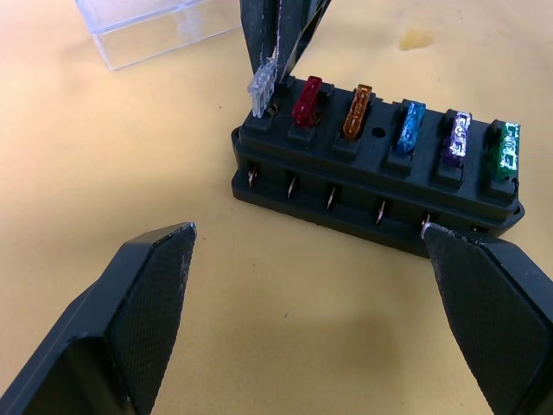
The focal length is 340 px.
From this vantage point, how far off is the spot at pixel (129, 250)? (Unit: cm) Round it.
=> Its depth is about 7 centimeters.
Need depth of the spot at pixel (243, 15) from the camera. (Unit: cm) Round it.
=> Approximately 11 centimeters.
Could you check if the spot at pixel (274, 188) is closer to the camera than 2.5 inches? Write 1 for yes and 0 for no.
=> 0
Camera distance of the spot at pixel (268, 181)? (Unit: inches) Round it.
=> Depth: 5 inches.
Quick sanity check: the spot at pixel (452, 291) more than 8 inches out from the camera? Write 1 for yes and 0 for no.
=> 0
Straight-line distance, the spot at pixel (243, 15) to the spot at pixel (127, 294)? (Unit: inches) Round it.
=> Estimated: 4 inches.
